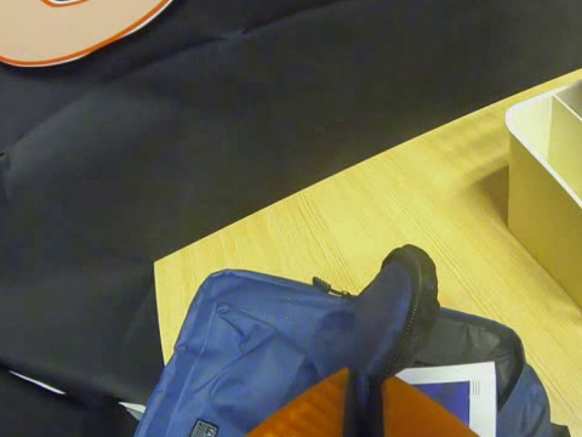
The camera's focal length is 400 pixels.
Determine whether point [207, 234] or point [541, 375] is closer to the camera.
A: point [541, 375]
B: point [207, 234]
A
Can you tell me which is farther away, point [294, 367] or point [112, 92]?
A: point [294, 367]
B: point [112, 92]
B
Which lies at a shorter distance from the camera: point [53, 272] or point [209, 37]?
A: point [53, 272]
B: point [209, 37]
B
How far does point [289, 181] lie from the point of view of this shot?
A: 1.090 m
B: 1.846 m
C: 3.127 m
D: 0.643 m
D
